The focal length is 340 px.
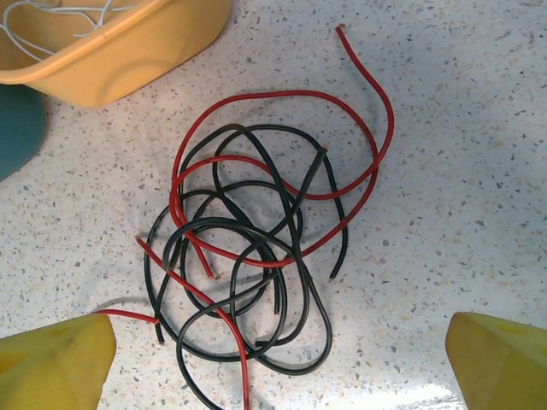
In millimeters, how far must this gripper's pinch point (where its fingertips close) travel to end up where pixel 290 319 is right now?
106

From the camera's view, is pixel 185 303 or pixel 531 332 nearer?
pixel 531 332

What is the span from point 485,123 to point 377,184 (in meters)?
0.07

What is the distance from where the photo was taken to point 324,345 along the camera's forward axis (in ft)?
0.62

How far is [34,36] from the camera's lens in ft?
0.77

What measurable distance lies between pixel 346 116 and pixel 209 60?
101mm

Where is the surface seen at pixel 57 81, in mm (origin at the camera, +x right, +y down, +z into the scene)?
(-119, -69, 181)

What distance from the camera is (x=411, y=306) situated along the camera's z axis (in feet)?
0.59

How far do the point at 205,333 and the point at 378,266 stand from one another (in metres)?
0.11

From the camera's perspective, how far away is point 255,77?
21.6 centimetres

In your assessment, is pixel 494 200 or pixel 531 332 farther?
pixel 494 200

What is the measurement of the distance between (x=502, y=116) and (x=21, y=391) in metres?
0.23

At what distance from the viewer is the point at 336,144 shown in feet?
0.66

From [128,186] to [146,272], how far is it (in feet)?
0.20

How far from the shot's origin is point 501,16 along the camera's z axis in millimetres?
188

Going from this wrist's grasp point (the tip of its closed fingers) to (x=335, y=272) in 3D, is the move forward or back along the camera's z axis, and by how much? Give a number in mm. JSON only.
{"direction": "forward", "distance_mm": 95}

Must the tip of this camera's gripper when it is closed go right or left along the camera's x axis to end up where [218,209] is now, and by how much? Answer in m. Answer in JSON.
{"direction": "left", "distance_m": 0.037}

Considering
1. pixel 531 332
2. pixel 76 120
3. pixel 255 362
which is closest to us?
pixel 531 332

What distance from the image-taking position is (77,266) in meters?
0.23

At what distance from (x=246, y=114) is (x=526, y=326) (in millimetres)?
179

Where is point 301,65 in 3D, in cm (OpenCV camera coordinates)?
(1.7, -9.0, 21.0)

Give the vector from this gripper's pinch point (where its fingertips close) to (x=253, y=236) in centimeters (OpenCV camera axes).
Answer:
(-1.4, -1.9, 10.2)

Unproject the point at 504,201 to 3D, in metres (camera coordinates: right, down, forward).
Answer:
(0.123, -0.004, 0.177)

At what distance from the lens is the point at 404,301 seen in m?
0.18

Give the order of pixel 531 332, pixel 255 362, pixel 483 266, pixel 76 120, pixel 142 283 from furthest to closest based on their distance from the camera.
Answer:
pixel 76 120
pixel 142 283
pixel 255 362
pixel 483 266
pixel 531 332

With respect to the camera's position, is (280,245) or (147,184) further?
(147,184)

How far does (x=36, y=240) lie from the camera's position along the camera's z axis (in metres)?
0.24
